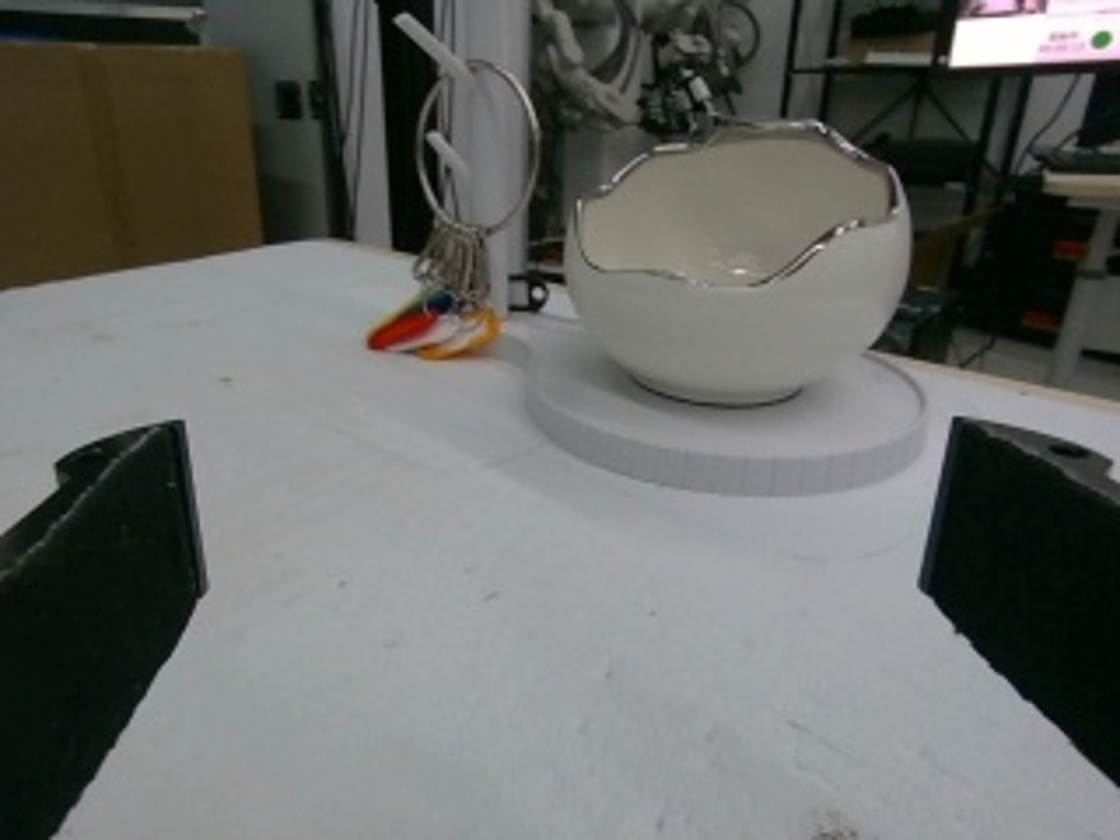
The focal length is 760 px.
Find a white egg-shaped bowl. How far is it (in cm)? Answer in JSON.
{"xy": [740, 243], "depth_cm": 35.4}
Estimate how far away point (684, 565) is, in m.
0.229
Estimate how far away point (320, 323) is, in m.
0.470
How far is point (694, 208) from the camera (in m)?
0.357
